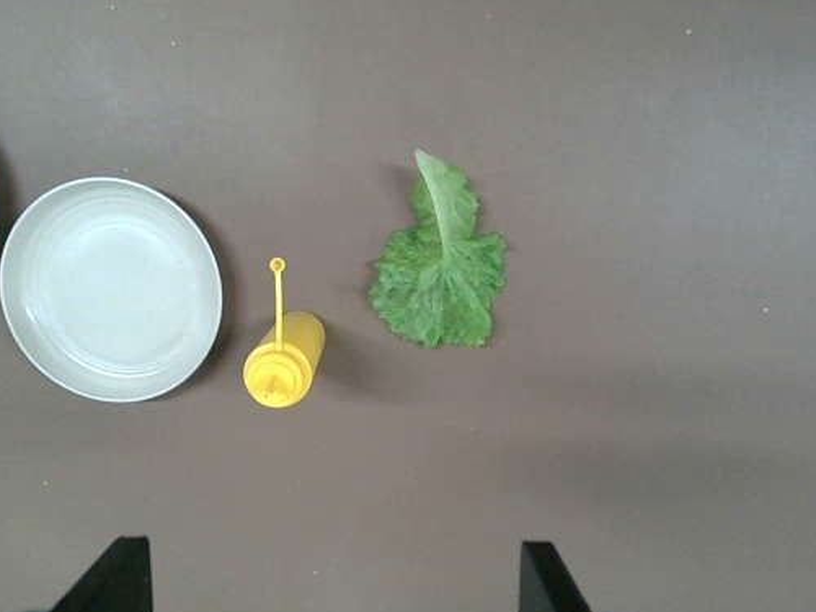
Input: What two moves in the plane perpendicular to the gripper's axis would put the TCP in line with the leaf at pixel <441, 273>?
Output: The in-plane displacement from the gripper axis to the leaf at pixel <441, 273> amounts to 6.5 cm right and 6.0 cm up.
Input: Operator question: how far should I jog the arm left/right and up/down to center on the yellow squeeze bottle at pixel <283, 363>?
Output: Move 5.4 cm left and 0.3 cm up to align with the yellow squeeze bottle at pixel <283, 363>.
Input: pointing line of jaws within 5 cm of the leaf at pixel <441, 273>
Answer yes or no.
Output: no
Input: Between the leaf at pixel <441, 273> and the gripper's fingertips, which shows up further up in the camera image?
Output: The leaf at pixel <441, 273> is further up in the camera image.
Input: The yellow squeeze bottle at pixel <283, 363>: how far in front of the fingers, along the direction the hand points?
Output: That'd be 27.0 cm.
